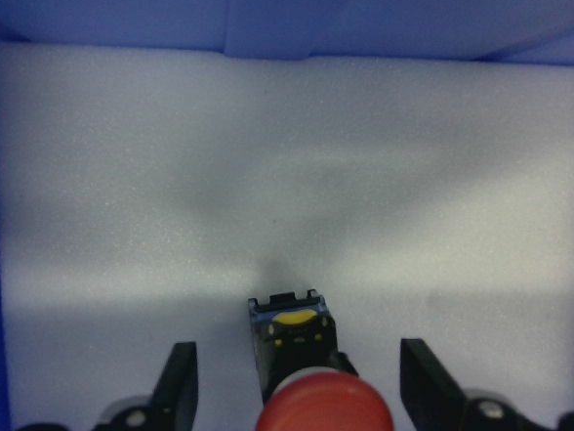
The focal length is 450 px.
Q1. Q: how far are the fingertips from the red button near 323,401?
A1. Roughly 37 mm.

